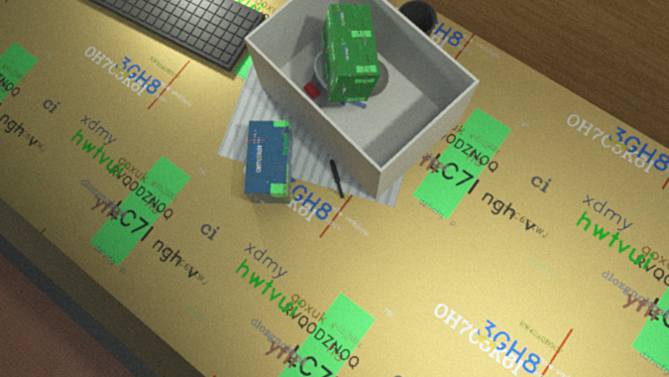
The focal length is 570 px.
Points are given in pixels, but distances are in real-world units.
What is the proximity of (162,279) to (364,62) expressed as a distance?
490 millimetres

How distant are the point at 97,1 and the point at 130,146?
0.309 metres

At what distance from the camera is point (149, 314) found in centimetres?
94.2

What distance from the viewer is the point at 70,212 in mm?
989

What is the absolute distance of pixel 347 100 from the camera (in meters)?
0.906

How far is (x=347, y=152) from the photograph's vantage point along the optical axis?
889 millimetres

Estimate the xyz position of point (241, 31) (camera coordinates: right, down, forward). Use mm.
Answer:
(-174, -293, 1050)

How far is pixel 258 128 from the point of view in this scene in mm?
939

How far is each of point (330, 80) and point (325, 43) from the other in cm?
6.9

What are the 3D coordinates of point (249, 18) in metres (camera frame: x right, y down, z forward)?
(-0.160, -0.319, 1.056)

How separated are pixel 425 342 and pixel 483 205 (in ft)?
0.799

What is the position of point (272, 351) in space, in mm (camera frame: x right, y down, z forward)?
(-101, 262, 923)

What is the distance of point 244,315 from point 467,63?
1.929 feet

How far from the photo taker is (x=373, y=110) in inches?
40.10

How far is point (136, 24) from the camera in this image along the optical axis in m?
1.075

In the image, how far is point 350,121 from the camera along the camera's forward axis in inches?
39.94

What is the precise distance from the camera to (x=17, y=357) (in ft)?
5.701
